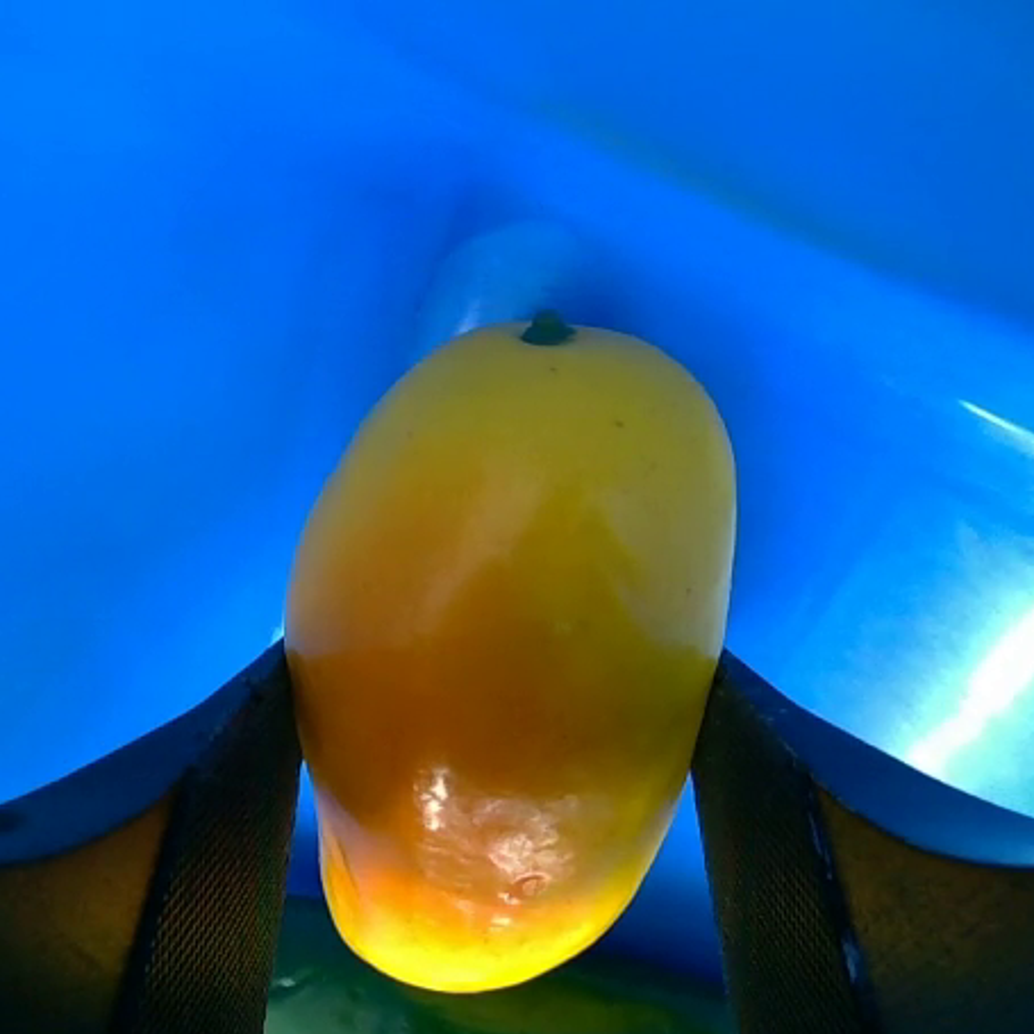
Operator: Can you estimate how wide the yellow-orange food actually is?
Robot: I'd say 0.061 metres.
Operator: How long is the yellow-orange food, as best you can tell?
Robot: It's 0.101 metres long.
